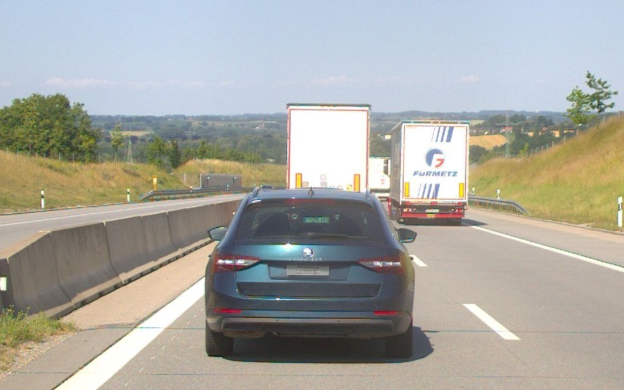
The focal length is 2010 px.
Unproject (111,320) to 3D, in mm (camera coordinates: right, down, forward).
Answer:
(-2250, 1395, 22533)

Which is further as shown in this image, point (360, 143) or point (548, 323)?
point (360, 143)

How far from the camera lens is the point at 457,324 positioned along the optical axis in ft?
70.8

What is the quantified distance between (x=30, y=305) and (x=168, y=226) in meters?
17.7

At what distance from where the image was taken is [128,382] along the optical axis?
15.1m

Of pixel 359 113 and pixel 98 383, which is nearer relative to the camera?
pixel 98 383

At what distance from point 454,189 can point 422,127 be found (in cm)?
261

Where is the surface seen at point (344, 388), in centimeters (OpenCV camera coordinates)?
(24, 142, 1483)

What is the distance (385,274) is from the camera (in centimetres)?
1519

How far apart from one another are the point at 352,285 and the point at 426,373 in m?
1.35

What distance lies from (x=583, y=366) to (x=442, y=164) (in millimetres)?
57891

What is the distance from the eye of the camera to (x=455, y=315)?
75.9 ft

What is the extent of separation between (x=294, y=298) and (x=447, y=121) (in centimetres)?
5988

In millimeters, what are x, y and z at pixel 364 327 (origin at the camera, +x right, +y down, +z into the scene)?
(396, 990, 15038)

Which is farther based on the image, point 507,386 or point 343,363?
point 343,363

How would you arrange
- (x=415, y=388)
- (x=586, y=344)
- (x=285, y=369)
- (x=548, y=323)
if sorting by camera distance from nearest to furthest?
(x=415, y=388)
(x=285, y=369)
(x=586, y=344)
(x=548, y=323)

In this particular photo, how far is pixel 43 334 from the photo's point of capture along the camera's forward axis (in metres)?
18.7

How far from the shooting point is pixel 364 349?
1539 cm

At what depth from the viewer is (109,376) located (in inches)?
614

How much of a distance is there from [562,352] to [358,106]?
43.1m

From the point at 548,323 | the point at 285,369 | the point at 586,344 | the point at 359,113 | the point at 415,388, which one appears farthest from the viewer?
the point at 359,113

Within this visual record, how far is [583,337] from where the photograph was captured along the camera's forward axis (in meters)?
19.9

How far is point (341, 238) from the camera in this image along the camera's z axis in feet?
50.2
